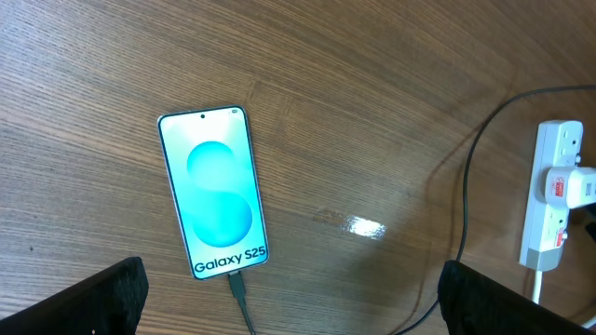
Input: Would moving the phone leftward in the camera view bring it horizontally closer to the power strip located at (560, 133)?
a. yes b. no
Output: b. no
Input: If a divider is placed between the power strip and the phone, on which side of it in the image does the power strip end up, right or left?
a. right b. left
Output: a. right
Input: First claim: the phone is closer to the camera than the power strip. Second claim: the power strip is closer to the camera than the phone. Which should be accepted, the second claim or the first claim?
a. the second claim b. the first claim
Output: b. the first claim
